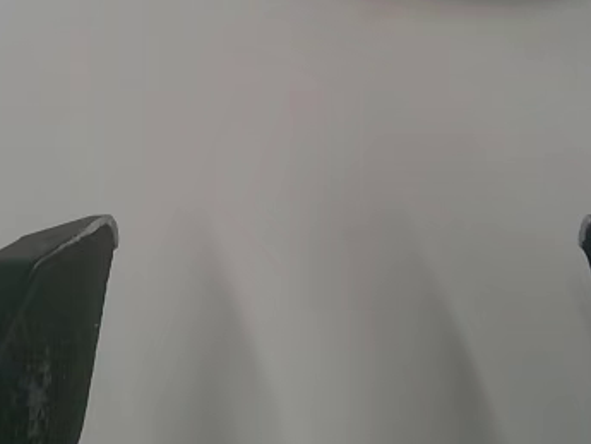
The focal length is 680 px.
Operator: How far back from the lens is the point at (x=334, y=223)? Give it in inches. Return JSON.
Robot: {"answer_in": 5.7}
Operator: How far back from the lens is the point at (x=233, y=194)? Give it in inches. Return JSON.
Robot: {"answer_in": 5.8}
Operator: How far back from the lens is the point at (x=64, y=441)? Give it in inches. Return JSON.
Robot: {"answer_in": 3.1}
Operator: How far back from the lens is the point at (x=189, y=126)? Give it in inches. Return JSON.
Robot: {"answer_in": 6.1}
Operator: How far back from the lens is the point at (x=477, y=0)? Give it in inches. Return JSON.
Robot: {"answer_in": 6.5}
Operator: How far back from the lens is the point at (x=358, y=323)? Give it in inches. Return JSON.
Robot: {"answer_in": 5.4}
